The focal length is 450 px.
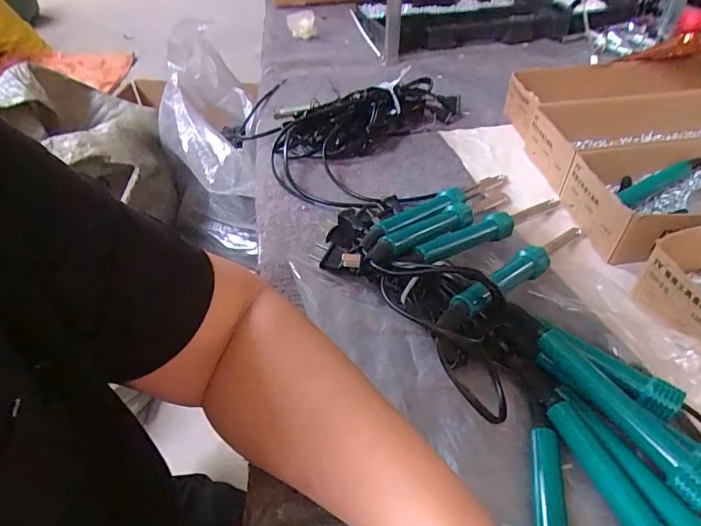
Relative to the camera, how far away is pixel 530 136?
0.53 m

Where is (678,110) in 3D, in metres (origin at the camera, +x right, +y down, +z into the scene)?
(0.388, -0.181, 0.538)

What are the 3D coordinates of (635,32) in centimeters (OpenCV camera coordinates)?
(47.6, -38.5, 75.9)

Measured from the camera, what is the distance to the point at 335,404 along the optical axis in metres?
0.24

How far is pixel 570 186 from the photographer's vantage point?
0.46 m

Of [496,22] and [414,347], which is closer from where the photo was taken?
[414,347]

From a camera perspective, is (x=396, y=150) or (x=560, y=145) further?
(x=396, y=150)

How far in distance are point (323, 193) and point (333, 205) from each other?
36 millimetres

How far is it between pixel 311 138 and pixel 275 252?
187 millimetres

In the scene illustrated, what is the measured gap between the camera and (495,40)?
0.82 metres

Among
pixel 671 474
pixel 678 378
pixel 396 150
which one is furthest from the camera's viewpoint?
pixel 396 150

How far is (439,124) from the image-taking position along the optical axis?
61.7 cm

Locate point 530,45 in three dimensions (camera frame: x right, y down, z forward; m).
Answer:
(0.317, -0.385, 0.803)

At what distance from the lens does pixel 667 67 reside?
60.1cm

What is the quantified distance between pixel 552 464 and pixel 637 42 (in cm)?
77.4

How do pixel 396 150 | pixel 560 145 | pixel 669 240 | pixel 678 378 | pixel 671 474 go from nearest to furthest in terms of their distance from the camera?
pixel 671 474, pixel 678 378, pixel 669 240, pixel 560 145, pixel 396 150

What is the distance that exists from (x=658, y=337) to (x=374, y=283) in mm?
208

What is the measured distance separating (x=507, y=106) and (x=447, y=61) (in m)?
0.23

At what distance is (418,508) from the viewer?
0.664ft

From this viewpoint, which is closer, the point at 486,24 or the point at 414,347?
the point at 414,347

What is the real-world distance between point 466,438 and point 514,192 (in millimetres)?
296

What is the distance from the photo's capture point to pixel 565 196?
0.47 meters

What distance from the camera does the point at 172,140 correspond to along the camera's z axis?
0.67 meters
